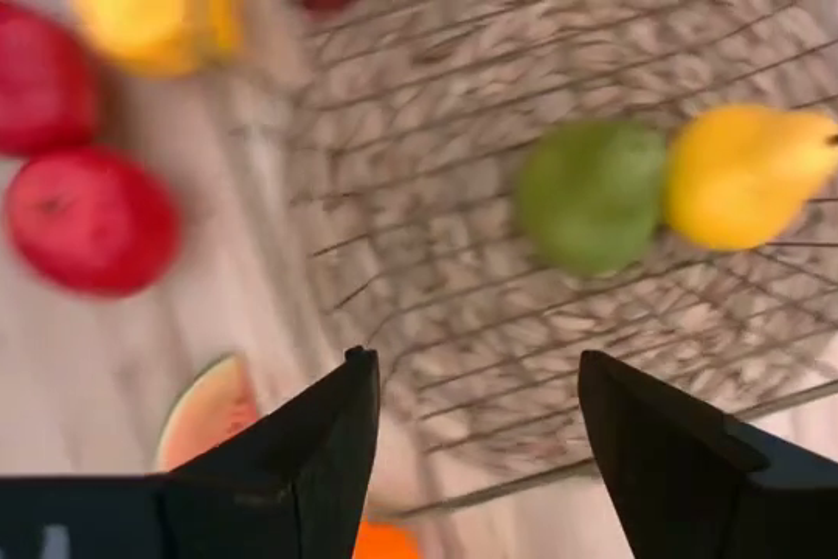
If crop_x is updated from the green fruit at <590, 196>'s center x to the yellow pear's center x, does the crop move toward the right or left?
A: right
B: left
A
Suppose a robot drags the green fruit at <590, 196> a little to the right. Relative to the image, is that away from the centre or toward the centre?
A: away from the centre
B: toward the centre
A
